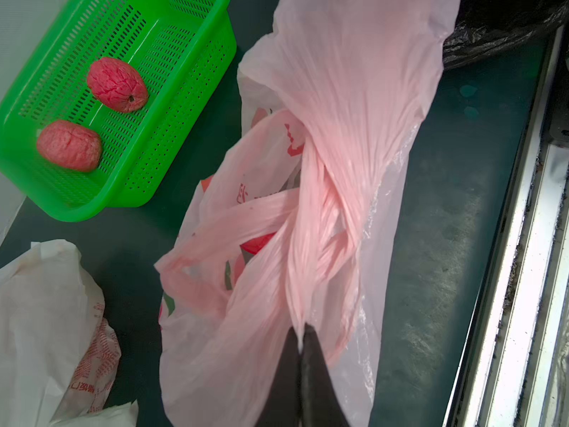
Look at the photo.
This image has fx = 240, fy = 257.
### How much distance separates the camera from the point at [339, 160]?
The point at [339, 160] is at a depth of 0.103m.

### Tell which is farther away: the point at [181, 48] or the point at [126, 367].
In terms of distance to the camera, between the point at [181, 48] and the point at [126, 367] the larger belongs to the point at [181, 48].

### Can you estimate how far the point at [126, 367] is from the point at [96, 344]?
The actual distance between the point at [96, 344] and the point at [126, 367] is close to 0.054m.

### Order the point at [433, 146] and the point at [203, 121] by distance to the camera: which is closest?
Of the point at [433, 146] and the point at [203, 121], nearest the camera position is the point at [433, 146].

